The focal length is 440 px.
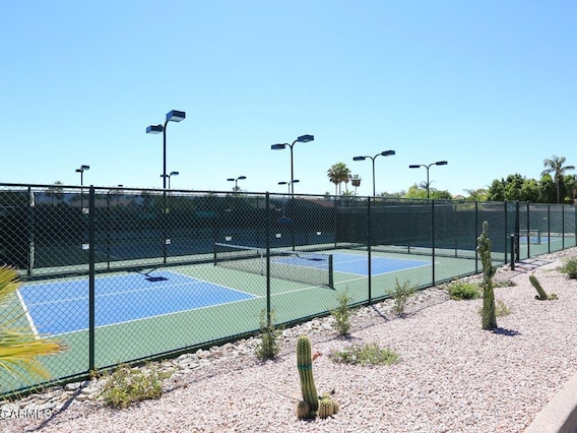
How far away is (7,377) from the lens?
5638 mm

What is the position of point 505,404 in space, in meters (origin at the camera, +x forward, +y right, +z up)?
(4.11, 2.06, -1.78)

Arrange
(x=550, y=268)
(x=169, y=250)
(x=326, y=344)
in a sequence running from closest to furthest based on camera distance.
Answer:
(x=326, y=344), (x=550, y=268), (x=169, y=250)

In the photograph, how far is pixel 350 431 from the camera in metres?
3.67

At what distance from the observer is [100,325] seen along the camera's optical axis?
864 cm

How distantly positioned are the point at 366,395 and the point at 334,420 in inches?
25.0

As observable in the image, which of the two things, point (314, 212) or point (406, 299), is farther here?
point (314, 212)

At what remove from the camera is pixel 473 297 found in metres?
9.79

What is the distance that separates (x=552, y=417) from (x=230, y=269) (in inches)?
534

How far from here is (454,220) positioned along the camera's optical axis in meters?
21.9

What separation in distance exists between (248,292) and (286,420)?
306 inches

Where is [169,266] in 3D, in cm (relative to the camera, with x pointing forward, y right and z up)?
(1621, -436, -184)

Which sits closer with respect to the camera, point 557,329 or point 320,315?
point 557,329

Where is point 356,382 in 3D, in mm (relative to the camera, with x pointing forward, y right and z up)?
(4806, 744, -1828)

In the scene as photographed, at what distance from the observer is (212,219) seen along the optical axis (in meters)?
18.0

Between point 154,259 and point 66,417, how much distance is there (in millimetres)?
14101

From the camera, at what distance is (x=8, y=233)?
48.3 feet

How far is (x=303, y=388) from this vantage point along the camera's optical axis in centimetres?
407

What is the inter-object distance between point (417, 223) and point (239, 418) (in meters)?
20.4

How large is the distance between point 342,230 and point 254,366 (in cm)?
2081

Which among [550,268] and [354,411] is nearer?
[354,411]

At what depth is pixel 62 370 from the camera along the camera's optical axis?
6.00 metres

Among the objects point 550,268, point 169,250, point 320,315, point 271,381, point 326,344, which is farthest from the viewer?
point 169,250
